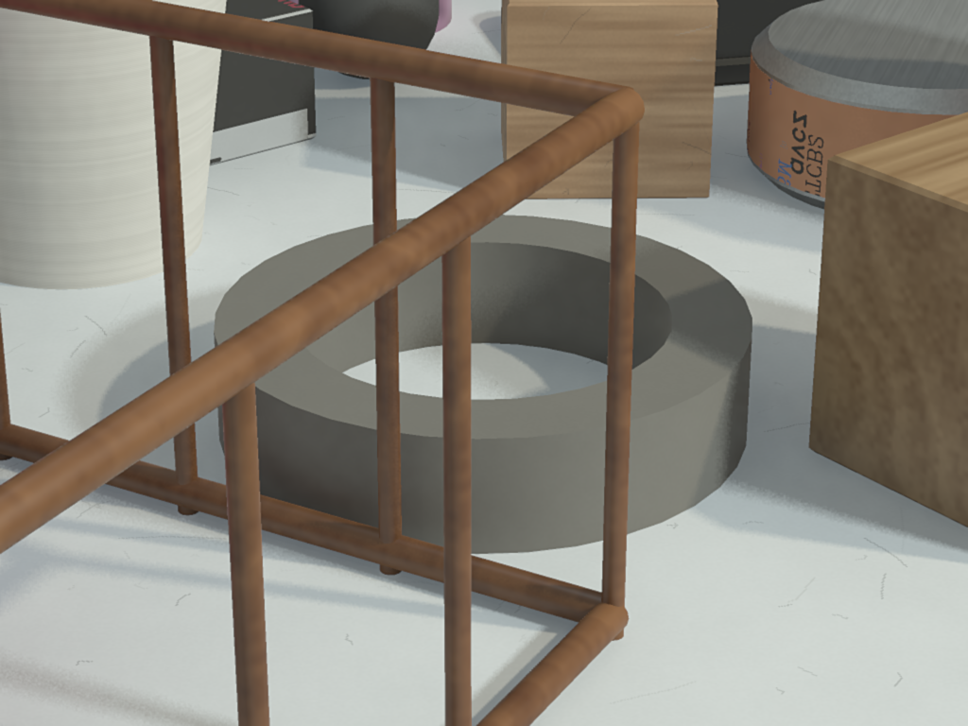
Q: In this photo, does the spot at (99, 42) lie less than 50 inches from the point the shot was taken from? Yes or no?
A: yes
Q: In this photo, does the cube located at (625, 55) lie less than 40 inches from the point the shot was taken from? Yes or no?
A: yes
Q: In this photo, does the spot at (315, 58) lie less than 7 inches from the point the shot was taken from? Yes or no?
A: no
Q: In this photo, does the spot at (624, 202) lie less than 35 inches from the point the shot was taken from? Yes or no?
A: yes
